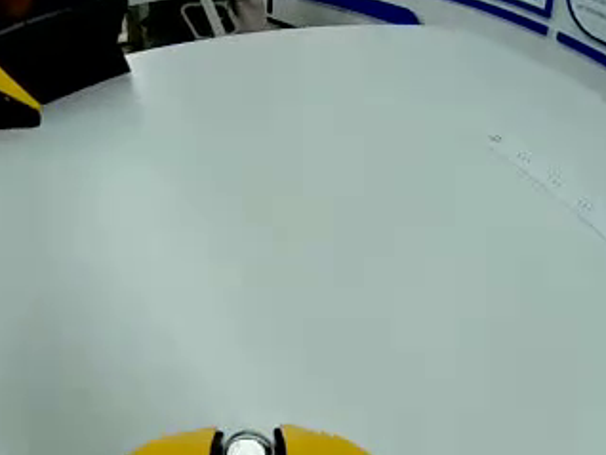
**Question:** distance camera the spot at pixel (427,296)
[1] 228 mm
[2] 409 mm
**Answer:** 1

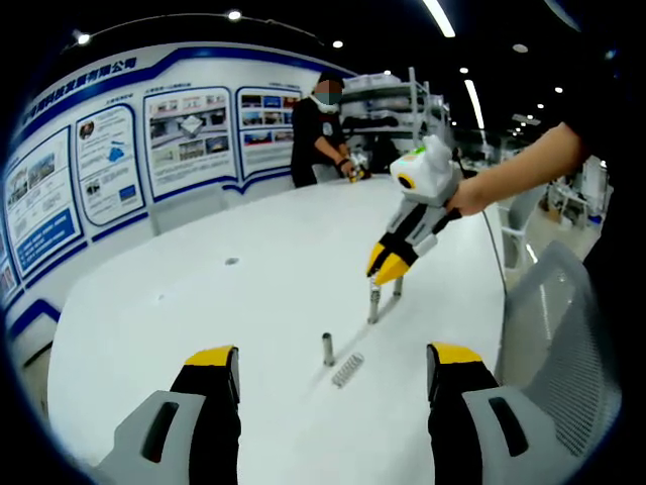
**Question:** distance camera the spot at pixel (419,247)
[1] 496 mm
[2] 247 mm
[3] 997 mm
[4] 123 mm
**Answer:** 2

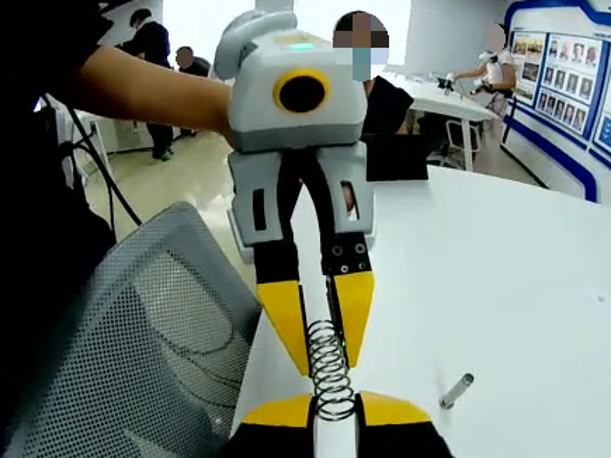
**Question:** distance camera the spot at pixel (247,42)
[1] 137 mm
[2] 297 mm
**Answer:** 1

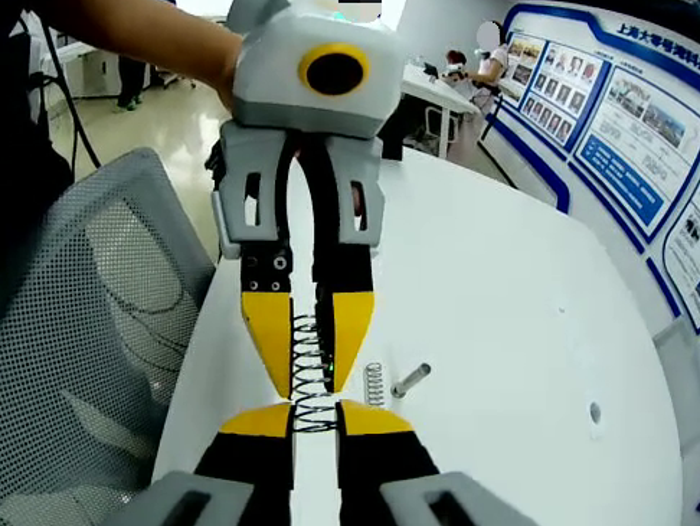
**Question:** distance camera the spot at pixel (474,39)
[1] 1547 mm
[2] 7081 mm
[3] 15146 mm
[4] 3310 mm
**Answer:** 4

